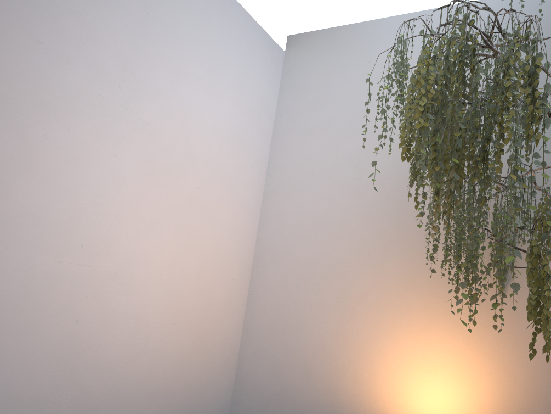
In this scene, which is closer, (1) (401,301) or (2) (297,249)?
(1) (401,301)

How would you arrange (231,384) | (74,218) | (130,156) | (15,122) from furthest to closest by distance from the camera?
(231,384) > (130,156) > (74,218) > (15,122)

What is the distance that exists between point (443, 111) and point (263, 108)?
8.11 feet

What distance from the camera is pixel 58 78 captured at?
2.62m

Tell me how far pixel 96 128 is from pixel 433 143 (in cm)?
186

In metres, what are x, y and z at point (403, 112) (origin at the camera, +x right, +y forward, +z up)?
(0.65, 2.39, 0.50)

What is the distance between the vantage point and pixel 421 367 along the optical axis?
274 cm

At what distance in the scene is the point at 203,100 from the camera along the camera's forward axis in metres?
3.39

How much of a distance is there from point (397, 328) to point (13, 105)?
7.55 ft

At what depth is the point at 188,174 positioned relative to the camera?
10.7 feet

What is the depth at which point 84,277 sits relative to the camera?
265 centimetres

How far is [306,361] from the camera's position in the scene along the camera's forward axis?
10.6 ft

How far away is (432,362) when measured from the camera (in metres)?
2.71

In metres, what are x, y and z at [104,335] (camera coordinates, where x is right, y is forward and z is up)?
(-0.85, 2.72, -0.68)

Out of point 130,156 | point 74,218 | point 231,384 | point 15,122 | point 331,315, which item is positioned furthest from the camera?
point 231,384

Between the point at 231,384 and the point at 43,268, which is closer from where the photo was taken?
the point at 43,268

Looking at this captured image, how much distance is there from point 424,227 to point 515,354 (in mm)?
1025

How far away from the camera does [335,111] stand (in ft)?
12.2

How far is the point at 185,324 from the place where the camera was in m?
3.16

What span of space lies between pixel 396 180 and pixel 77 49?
195 centimetres

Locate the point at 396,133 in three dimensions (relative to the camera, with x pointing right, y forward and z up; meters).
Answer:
(0.86, 3.34, 0.55)

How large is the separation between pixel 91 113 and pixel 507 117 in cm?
214
